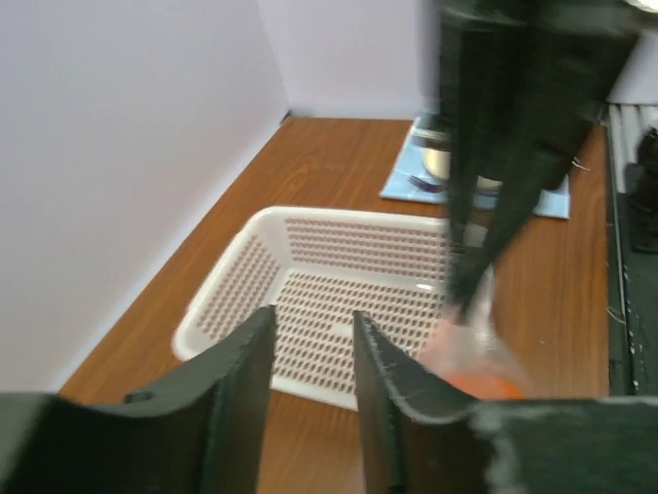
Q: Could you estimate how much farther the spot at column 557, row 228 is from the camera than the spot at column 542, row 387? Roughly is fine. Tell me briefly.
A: That's about 15 cm.
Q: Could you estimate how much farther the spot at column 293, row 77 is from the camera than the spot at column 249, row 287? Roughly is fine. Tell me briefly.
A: That's about 45 cm.
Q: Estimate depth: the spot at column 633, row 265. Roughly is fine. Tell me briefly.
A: Roughly 55 cm.
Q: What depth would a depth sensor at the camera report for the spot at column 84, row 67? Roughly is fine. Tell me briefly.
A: Roughly 56 cm.
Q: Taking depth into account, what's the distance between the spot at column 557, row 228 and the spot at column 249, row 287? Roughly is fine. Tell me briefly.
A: Close to 48 cm.
